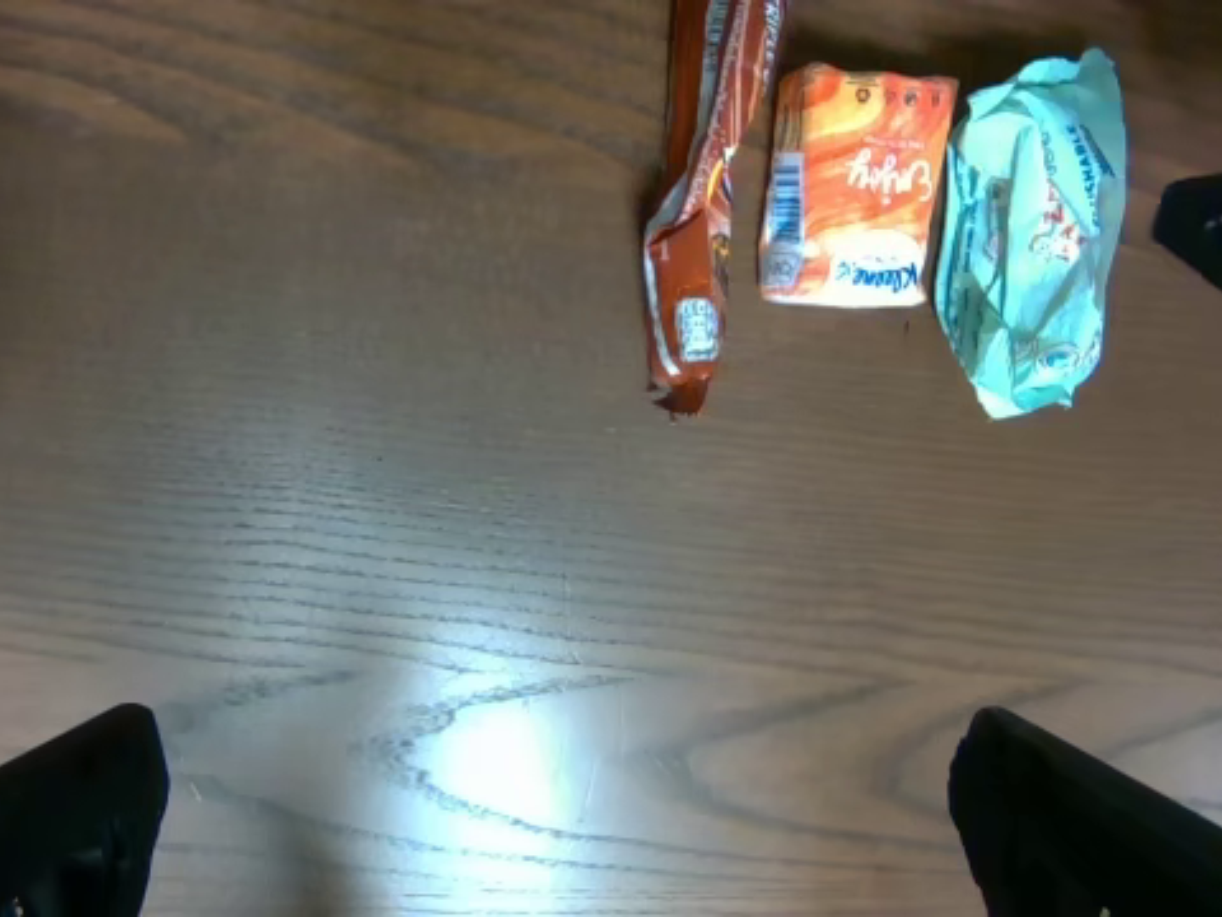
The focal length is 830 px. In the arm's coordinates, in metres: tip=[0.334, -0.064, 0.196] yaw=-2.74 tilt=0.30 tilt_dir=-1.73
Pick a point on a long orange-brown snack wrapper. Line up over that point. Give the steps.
Long orange-brown snack wrapper: pixel (721, 54)
Where the gripper would land: (461, 439)
Offset right in the image ≈ 0.077 m
Offset up in the image ≈ 0.122 m
Image right, in the arm's axes = (cos(yaw), sin(yaw)) = (cos(-2.74), sin(-2.74)) = (-0.920, -0.391)
Image up, in the arm's axes = (-sin(yaw), cos(yaw)) = (0.391, -0.920)
Move = offset right × image right + offset up × image up = 0.077 × (-0.920, -0.391) + 0.122 × (0.391, -0.920) = (-0.023, -0.142) m
New position = tip + move = (0.334, -0.064) + (-0.023, -0.142) = (0.311, -0.206) m
Distance to move = √((-0.023)² + (-0.142)²) = 0.144 m
Lined up to begin with (within 0.02 m)? 0.144 ≥ 0.02, so no
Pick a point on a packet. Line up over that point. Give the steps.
Packet: pixel (864, 123)
Where the gripper would land: (461, 439)
Offset right in the image ≈ 0.123 m
Offset up in the image ≈ 0.104 m
Image right, in the arm's axes = (cos(yaw), sin(yaw)) = (cos(-2.74), sin(-2.74)) = (-0.920, -0.391)
Image up, in the arm's axes = (-sin(yaw), cos(yaw)) = (0.391, -0.920)
Move = offset right × image right + offset up × image up = 0.123 × (-0.920, -0.391) + 0.104 × (0.391, -0.920) = (-0.072, -0.144) m
New position = tip + move = (0.334, -0.064) + (-0.072, -0.144) = (0.262, -0.208) m
Distance to move = √((-0.072)² + (-0.144)²) = 0.161 m
Lined up to begin with (within 0.02 m)? 0.161 ≥ 0.02, so no
